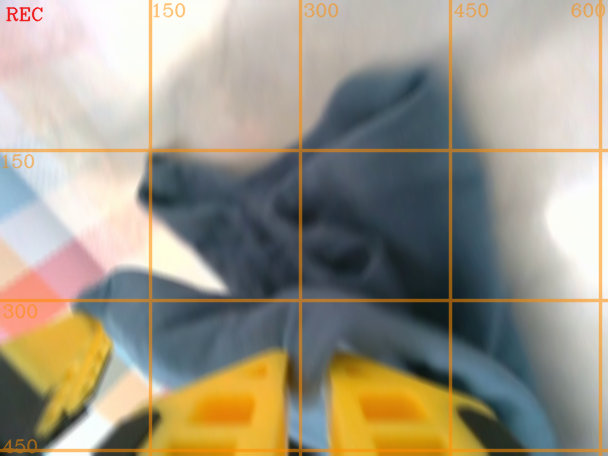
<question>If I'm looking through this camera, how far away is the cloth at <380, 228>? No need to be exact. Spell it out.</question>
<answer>Thirteen centimetres</answer>
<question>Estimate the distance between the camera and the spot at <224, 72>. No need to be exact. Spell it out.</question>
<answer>Sixteen centimetres</answer>
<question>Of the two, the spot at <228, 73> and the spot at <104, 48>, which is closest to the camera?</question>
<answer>The spot at <228, 73></answer>
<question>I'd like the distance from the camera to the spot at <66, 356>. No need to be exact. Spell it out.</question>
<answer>Nineteen centimetres</answer>
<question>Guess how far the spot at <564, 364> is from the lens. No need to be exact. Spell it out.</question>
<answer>Fourteen centimetres</answer>
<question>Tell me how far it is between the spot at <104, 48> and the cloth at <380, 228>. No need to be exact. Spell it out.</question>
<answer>Eighteen centimetres</answer>
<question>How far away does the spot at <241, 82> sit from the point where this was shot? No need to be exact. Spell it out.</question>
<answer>Fifteen centimetres</answer>
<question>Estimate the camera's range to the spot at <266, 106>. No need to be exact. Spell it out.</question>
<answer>Fifteen centimetres</answer>
